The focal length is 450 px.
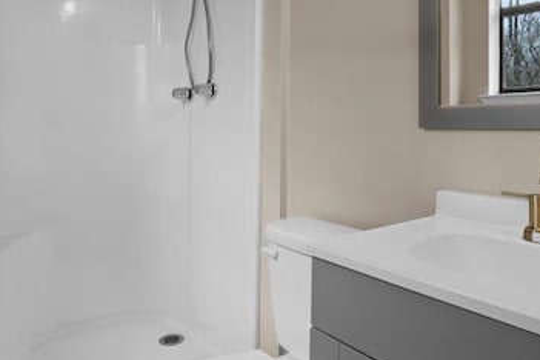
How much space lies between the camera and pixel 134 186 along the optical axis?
2.13 m

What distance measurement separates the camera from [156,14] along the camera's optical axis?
2106 mm

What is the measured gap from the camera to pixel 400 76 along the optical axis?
1.16m

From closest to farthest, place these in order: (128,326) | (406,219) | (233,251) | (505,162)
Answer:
1. (505,162)
2. (406,219)
3. (233,251)
4. (128,326)

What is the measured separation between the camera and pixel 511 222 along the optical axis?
94cm

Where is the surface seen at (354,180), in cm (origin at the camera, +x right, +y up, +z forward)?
(25, 0, 131)

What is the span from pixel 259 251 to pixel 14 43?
4.17 feet

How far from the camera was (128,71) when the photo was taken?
2.06m

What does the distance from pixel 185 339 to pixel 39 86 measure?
1231 mm

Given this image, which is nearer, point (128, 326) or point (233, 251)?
point (233, 251)

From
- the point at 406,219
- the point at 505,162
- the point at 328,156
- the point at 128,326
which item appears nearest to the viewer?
the point at 505,162

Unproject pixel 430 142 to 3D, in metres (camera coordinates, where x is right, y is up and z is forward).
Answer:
(0.40, 0.10, 1.11)

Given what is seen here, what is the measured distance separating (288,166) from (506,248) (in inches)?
30.7

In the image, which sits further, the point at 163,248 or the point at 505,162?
the point at 163,248

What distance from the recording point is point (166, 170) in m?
2.15

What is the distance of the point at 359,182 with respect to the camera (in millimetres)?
1295

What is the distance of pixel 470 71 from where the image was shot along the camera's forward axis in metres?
1.02

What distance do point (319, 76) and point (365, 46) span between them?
0.20 metres

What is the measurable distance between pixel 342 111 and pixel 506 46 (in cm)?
49

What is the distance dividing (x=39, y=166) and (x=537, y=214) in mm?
1795

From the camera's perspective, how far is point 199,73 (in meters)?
1.91

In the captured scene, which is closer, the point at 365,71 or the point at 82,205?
the point at 365,71

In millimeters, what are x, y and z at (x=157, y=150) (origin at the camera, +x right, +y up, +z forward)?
(-526, 149, 2138)
